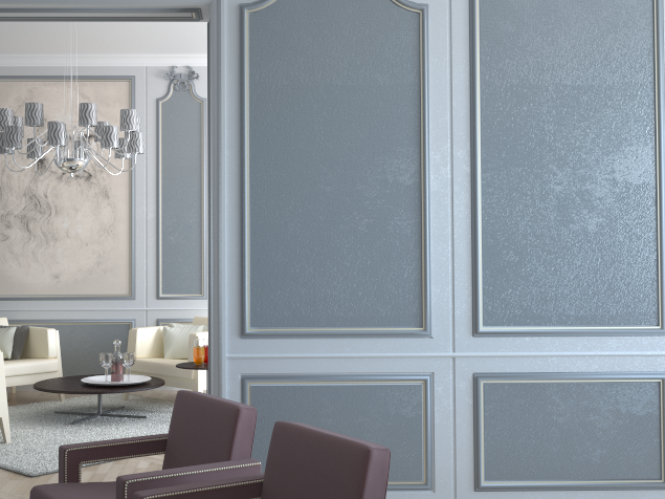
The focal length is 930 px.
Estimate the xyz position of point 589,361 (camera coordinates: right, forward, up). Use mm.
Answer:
(1105, 4112, -481)

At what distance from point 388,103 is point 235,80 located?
67cm

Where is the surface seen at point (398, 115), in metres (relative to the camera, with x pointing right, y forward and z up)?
(0.28, 4.05, 0.58)

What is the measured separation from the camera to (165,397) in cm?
714

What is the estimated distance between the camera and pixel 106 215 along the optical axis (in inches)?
296

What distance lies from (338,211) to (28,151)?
325 centimetres

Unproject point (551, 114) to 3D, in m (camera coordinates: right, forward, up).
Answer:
(0.95, 4.11, 0.59)

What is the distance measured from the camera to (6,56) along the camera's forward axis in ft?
24.2

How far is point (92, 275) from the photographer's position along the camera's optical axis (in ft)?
24.6

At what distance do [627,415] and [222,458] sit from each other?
2.05m

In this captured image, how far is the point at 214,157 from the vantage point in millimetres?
3987

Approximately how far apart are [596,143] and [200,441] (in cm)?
222

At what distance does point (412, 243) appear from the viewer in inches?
159

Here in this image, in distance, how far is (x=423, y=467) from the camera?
13.3ft

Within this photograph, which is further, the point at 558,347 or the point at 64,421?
the point at 64,421

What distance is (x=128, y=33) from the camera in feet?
22.1

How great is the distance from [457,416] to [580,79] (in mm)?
1560

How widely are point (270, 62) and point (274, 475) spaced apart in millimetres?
2033

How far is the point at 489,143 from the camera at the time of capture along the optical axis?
13.4 feet

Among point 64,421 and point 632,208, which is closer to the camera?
point 632,208
